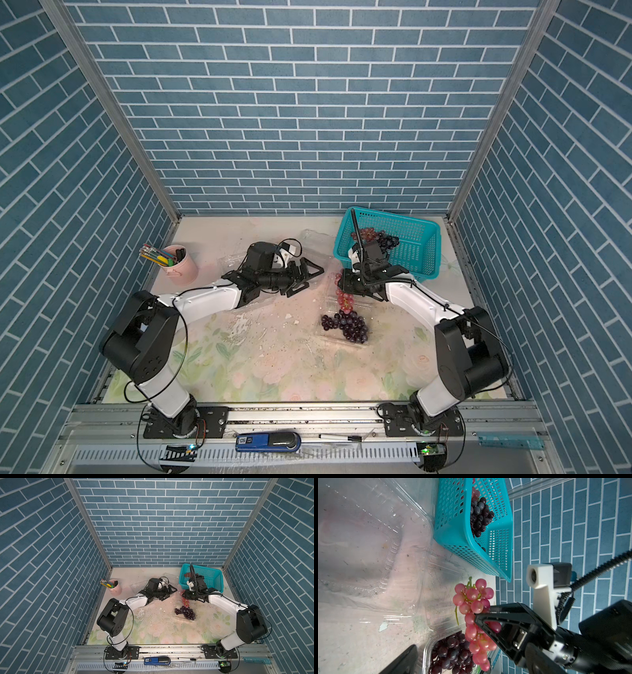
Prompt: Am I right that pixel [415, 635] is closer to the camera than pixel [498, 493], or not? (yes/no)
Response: yes

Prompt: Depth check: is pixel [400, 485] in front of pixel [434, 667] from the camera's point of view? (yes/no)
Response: yes

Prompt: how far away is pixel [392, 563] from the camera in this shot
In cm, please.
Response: 16.4 cm

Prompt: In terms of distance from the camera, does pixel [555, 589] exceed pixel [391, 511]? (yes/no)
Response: no

